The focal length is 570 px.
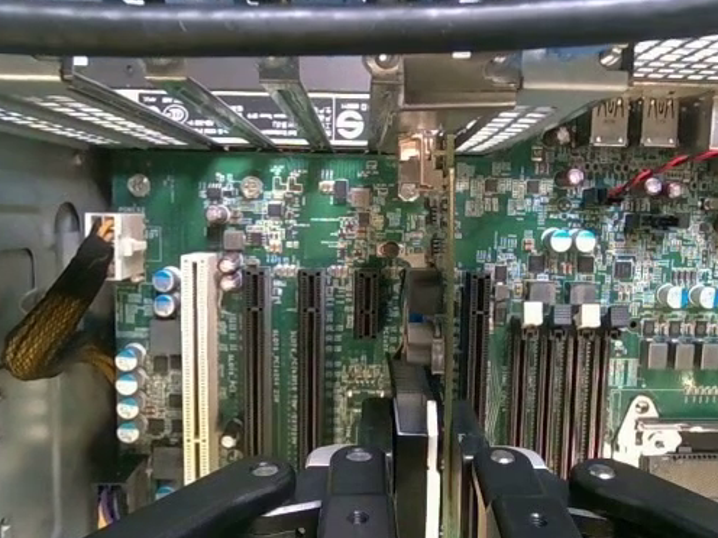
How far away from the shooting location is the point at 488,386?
218 millimetres

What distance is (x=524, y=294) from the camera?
0.21 meters

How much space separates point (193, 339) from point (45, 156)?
77 millimetres

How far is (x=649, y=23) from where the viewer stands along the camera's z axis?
7.2 centimetres

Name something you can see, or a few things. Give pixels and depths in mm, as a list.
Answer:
- motherboard (290, 203): 214 mm
- gpu (419, 450): 125 mm

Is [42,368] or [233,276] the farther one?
[233,276]

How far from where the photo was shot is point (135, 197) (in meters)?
0.21

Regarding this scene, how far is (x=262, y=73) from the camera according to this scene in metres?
0.10

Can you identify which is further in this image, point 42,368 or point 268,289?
point 268,289

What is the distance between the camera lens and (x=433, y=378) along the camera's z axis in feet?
0.49

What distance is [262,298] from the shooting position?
212 millimetres

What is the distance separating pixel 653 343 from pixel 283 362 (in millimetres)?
140

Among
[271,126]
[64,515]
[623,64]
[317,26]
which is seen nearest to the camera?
[317,26]

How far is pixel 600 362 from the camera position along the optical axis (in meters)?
0.21

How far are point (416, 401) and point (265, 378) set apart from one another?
0.298ft

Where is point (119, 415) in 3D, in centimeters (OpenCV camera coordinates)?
(-9.0, 5.5, 21.6)

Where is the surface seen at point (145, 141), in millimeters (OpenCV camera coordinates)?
(-70, -42, 188)
